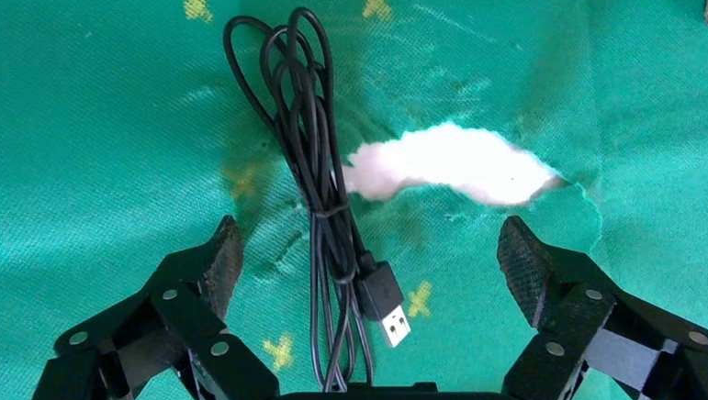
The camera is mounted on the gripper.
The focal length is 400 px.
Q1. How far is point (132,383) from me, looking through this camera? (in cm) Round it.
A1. 9cm

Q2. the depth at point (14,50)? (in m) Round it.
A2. 0.13m

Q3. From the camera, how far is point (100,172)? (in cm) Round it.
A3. 14cm

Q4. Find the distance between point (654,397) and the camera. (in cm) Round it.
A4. 9cm

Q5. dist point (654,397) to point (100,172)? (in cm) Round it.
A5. 18cm

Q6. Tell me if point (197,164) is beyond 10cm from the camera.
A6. Yes

